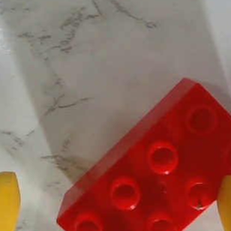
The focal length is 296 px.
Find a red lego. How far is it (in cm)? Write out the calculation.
Location: (164, 170)
Edges: (118, 142), (192, 219)
Apparent span = √((192 - 118)² + (219 - 142)²) = 107 px
Real span ≈ 3.5 cm
Depth = focal length × real span / apparent span = 296 × 3.5 / 107 = 9.7 cm
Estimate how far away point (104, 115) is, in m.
0.113
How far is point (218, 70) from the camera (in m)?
0.110
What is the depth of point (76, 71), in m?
0.114
